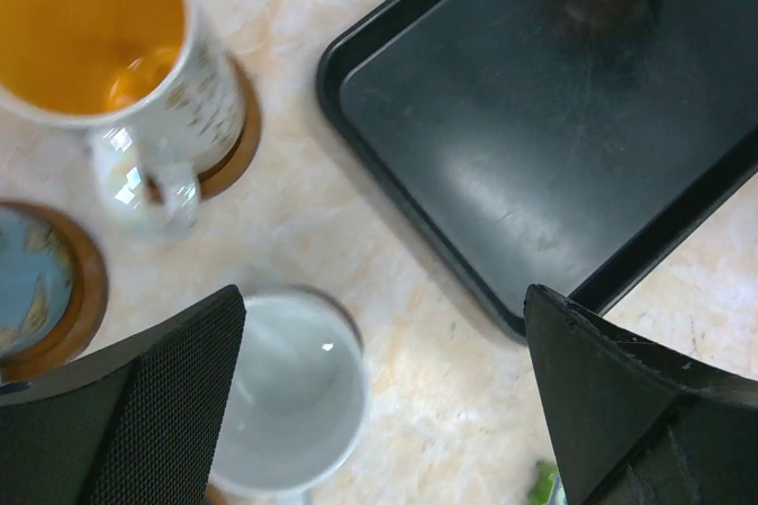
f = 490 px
**Question:** To widen the gap between the white mug @ (294,415) and the cream mug @ (159,140) by nudging only the cream mug @ (159,140), which side of the cream mug @ (159,140) do you touch, right or left, in the camera's view?
**Answer:** right

**Question:** As the camera sees it, on which side, right or left, is the white mug @ (294,415) free to be touched without a sideways swipe also catching the cream mug @ (159,140)?
**Answer:** right

